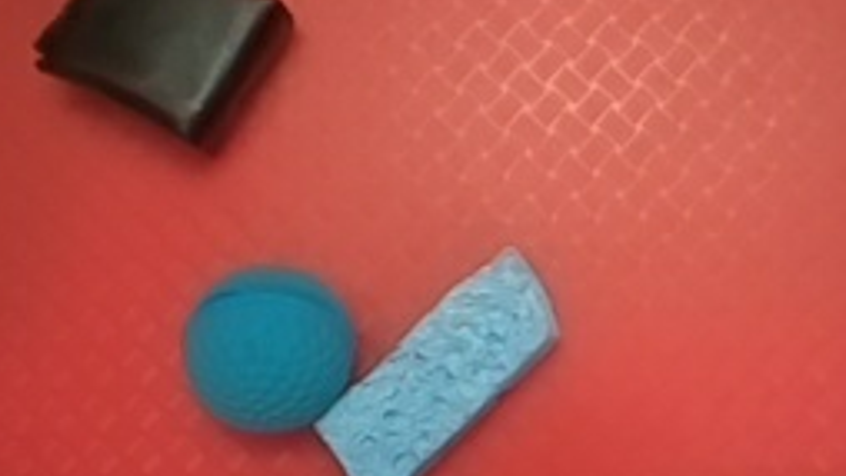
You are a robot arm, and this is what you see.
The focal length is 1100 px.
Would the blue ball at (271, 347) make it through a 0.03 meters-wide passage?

no

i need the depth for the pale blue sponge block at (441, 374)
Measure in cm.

26.1 centimeters

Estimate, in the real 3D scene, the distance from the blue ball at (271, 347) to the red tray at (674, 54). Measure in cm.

12.6 centimeters

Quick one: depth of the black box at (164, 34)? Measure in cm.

25.8 centimeters

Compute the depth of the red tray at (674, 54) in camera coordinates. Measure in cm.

28.6 centimeters

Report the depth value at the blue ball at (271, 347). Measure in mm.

262 millimeters

